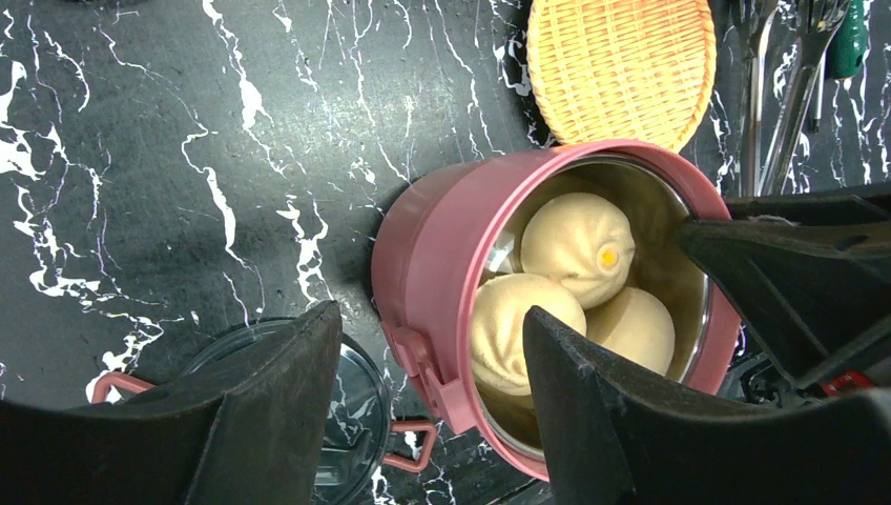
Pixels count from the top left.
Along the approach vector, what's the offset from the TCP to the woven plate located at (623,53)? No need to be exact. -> 27 centimetres
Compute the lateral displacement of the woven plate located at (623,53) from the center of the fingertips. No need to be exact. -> Right 15 centimetres
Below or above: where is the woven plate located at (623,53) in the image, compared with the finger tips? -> Above
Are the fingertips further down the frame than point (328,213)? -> Yes
